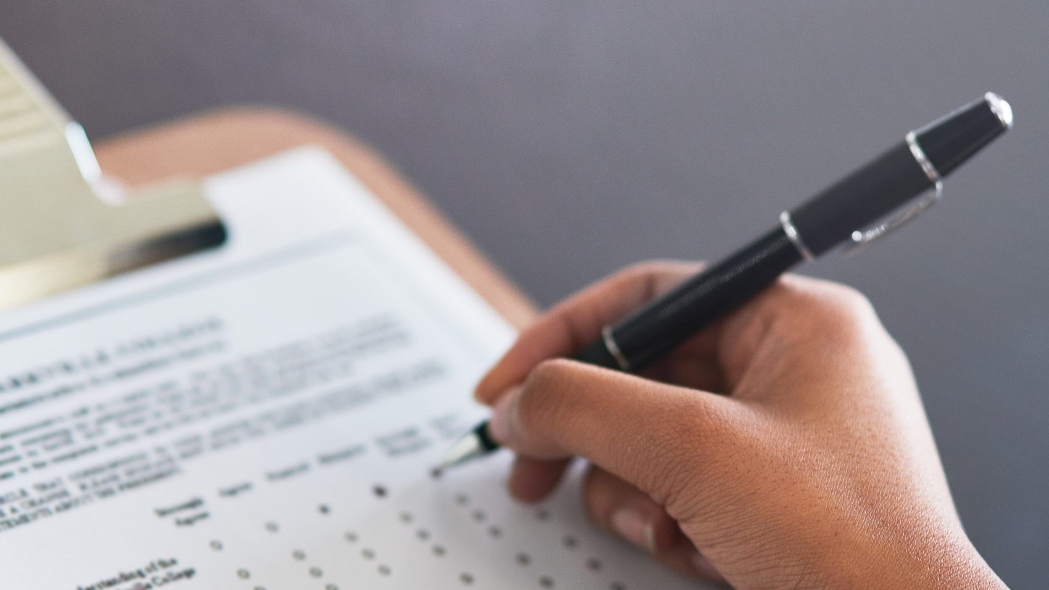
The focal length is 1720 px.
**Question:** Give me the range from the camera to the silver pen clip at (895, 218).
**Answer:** I'd say 32.9 cm.

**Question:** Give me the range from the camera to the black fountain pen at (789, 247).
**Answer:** I'd say 32.8 cm.

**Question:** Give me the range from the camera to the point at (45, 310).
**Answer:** I'd say 34.3 cm.

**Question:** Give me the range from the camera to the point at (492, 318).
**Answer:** I'd say 36.9 cm.

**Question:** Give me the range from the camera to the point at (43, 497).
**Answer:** I'd say 31.1 cm.

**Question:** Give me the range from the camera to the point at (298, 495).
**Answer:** I'd say 32.3 cm.

